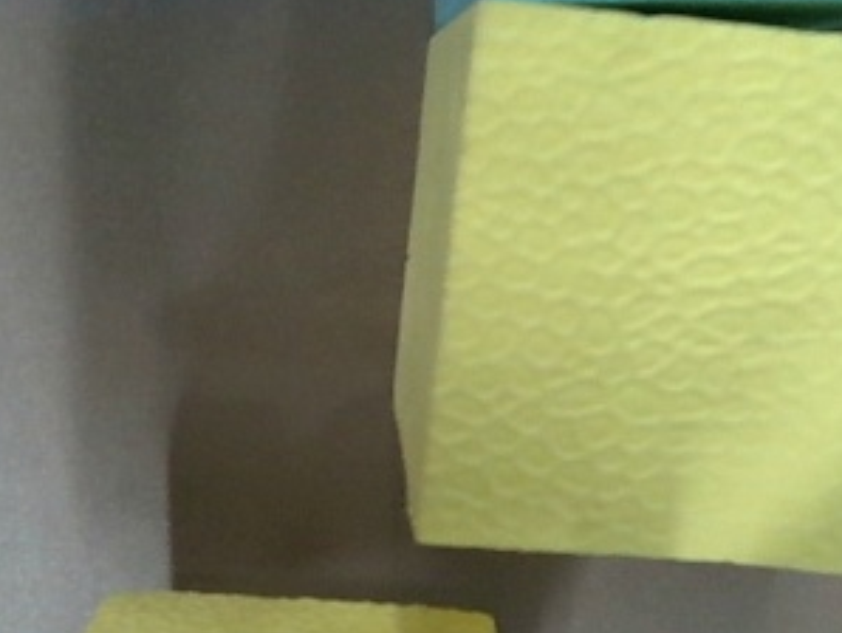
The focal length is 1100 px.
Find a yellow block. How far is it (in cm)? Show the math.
Location: (704, 241)
Opposite edges: (686, 557), (738, 25)
Size in pixels = sqrt((738 - 686)^2 + (557 - 25)^2) = 535 px
Actual size ≈ 5.8 cm
Distance = focal length * actual size / size in pixels = 1100 * 5.8 / 535 = 11.9 cm
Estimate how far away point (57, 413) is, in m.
0.182
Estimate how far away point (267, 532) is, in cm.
19.2
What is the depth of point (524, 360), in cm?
12.1
